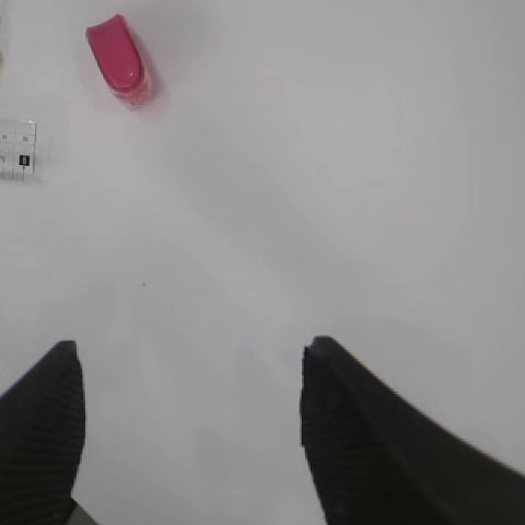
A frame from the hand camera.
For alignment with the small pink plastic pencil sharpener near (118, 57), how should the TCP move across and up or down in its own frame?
2.8 cm to the left / 4.9 cm up
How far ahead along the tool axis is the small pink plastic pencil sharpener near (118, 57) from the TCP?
Around 14.9 cm
